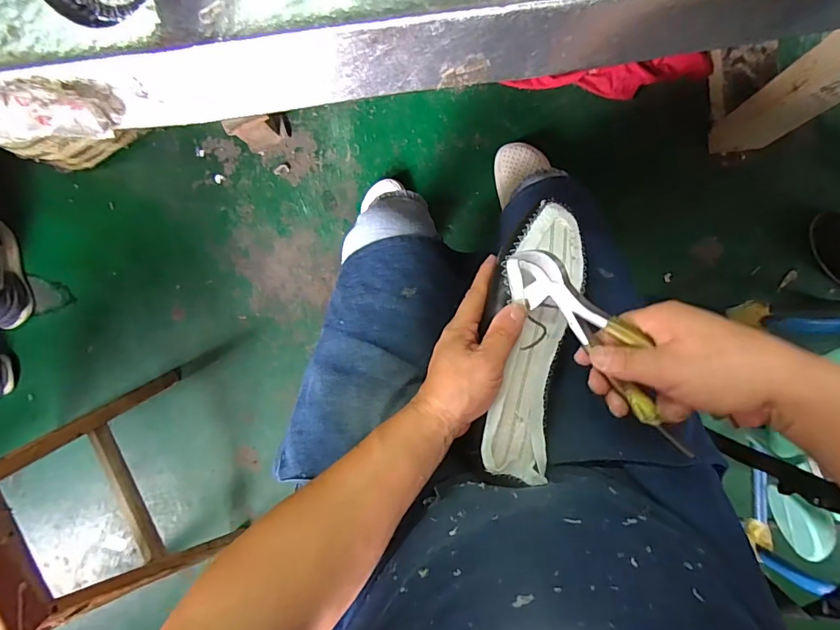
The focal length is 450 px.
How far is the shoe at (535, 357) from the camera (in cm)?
39.0
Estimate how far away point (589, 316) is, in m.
0.332
